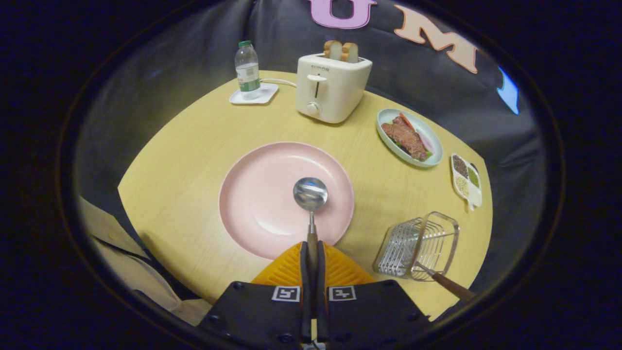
Query: Work out how far the toaster at pixel (331, 87) is from the camera's viewpoint.
A. 13.2 cm B. 25.7 cm
Result: B
Query: 10 cm — is the meat dish at pixel (409, 138) closer than that to the camera?
A. No B. Yes
Result: A
Query: Estimate depth: pixel (377, 72).
A. 76.5 cm B. 46.7 cm C. 125.4 cm
Result: B
Query: how much further is pixel (210, 149) than pixel (194, 206) from the cam
A. 6.1 cm B. 10.3 cm C. 3.6 cm
Result: A
Query: Which one is closer up, pixel (279, 125) or pixel (380, 201)?
A. pixel (279, 125) B. pixel (380, 201)
Result: B
